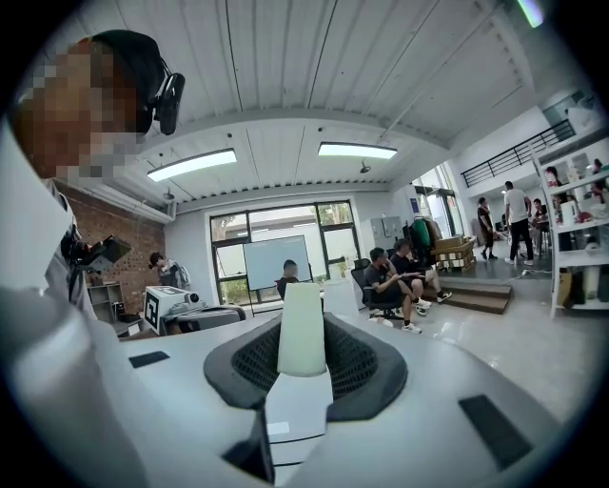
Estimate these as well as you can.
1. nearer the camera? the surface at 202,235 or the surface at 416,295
The surface at 416,295
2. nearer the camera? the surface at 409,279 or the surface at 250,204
The surface at 409,279
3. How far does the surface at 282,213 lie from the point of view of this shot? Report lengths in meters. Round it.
About 3.4 meters
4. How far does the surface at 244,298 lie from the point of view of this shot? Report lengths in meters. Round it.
About 3.1 meters
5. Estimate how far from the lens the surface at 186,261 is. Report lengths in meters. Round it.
About 2.6 meters
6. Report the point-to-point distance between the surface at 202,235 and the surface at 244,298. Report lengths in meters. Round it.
About 1.7 meters
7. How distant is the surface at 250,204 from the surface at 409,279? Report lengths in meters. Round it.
About 3.4 meters
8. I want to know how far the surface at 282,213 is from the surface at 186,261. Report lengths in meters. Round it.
About 2.5 meters
